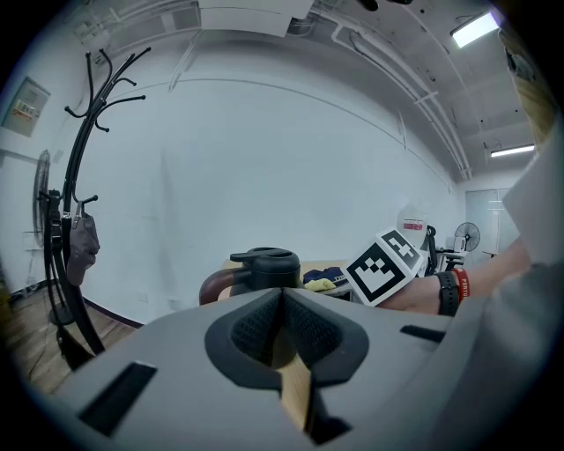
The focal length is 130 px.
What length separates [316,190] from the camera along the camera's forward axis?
997 mm

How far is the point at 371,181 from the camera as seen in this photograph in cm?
115.5

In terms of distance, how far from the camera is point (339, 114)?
1.058 metres

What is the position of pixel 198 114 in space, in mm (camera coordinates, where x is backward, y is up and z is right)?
(-761, 829, -638)

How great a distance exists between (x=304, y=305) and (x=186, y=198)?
970 mm

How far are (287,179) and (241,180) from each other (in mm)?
322

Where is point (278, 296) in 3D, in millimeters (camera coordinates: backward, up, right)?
(-100, -61, -2)

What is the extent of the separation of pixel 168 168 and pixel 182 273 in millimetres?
737

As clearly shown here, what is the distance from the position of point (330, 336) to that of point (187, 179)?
103.2 cm

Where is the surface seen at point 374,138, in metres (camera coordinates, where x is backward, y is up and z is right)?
(-1.183, 0.936, 1.045)

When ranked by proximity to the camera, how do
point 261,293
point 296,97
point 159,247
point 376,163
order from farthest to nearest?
point 376,163
point 296,97
point 159,247
point 261,293

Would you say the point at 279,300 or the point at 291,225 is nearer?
the point at 279,300

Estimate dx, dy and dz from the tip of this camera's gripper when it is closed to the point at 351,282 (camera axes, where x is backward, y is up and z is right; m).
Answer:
(-0.042, -0.024, 0.081)

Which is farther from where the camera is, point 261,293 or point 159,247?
point 159,247

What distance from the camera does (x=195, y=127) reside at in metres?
0.762

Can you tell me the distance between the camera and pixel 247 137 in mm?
860

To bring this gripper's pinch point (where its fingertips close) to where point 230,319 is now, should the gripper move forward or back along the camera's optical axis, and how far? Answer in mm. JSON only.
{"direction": "back", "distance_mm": 50}

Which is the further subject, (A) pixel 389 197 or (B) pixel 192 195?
(A) pixel 389 197

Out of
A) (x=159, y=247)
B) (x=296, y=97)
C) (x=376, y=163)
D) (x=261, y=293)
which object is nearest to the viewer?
(x=261, y=293)

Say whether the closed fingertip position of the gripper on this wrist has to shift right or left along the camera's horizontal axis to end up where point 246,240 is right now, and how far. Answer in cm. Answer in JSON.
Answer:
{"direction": "left", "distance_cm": 24.6}

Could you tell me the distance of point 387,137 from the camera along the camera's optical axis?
1250mm

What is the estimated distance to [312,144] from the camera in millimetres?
984

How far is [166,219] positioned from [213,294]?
91.9 centimetres

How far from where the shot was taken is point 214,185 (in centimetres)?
81.6

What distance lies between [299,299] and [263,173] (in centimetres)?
90.8

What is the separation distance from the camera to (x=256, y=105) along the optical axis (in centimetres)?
86.7

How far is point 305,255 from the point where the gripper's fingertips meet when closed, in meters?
0.911
